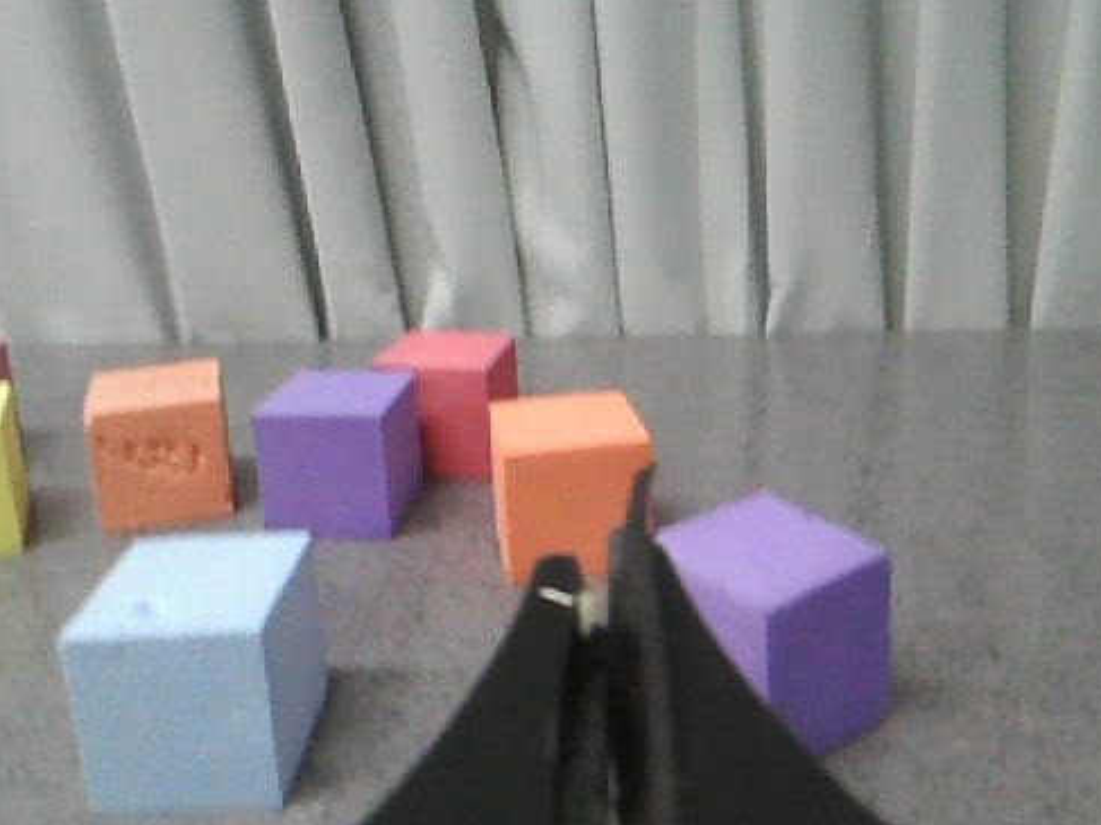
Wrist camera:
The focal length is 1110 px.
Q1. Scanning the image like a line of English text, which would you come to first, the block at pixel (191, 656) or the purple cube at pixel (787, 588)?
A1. the block

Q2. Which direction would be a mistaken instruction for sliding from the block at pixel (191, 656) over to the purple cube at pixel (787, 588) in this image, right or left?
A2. left

